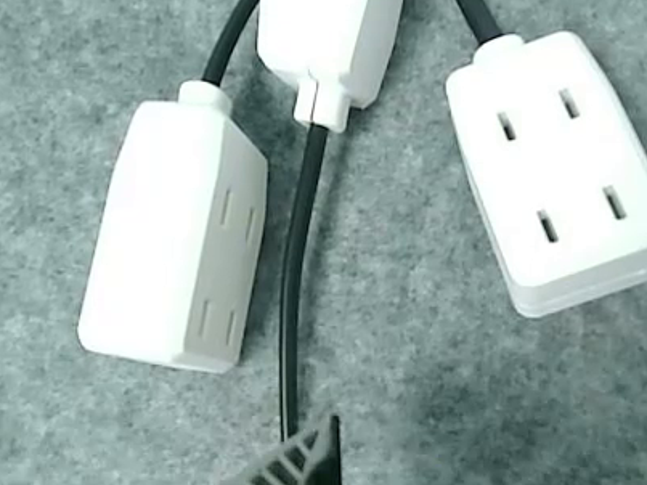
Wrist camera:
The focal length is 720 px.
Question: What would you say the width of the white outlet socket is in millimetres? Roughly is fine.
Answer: 30 millimeters

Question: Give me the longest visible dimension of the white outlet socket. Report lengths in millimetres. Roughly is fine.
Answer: 56 millimeters

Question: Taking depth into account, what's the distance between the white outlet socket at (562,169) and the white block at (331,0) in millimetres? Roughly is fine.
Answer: 52 millimeters

